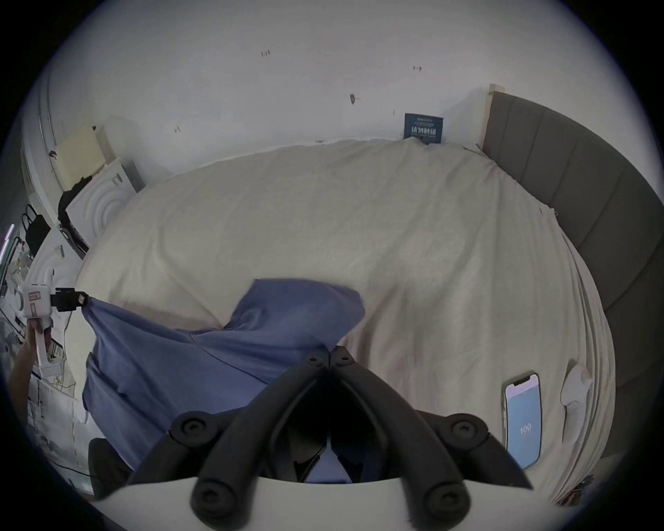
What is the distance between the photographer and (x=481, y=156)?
1.730ft

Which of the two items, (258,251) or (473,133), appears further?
(473,133)

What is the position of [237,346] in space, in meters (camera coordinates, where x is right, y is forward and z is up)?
(-0.092, 0.167, -0.079)

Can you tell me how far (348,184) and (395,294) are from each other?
0.949 feet

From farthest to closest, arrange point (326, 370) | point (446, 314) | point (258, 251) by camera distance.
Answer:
point (258, 251) > point (446, 314) > point (326, 370)

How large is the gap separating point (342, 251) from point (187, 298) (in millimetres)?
279

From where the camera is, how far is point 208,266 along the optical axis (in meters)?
0.32

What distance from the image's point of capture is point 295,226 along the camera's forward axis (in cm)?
35.3

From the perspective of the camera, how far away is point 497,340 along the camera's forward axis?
183 millimetres

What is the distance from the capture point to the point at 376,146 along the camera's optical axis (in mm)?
593

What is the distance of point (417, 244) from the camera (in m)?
0.29

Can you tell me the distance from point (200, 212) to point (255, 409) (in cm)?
55.0

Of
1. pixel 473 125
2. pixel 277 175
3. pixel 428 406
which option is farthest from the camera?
pixel 473 125

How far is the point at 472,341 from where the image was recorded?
0.630 feet

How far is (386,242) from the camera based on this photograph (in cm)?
30.5

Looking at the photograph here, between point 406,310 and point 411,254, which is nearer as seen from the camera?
point 406,310

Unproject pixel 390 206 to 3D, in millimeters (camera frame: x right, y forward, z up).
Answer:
(114, 360, 115)

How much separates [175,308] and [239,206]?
0.28 m

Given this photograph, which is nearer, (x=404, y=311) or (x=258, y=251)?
(x=404, y=311)

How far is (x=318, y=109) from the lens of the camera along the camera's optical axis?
2.190 feet

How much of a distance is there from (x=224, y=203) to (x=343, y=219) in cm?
33.3

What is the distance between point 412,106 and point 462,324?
33.70 inches

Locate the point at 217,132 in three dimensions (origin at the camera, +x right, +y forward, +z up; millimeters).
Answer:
(-591, 742, 683)
